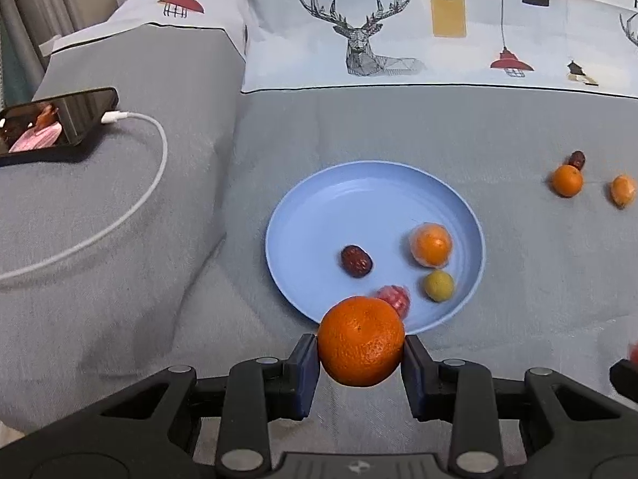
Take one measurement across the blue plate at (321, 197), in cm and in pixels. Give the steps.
Actual span: about 19.9 cm
Opposite edges: (266, 230), (486, 259)
Span in pixels = sqrt((486 - 266)^2 + (259 - 230)^2) = 222 px
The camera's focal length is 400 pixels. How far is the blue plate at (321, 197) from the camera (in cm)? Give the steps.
Depth = focal length * actual span / span in pixels = 400 * 19.9 / 222 = 35.9 cm
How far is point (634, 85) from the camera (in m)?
0.582
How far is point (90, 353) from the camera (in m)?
0.179
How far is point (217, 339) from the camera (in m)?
0.281
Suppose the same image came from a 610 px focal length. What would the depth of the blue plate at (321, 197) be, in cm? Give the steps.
Depth = focal length * actual span / span in pixels = 610 * 19.9 / 222 = 54.7 cm
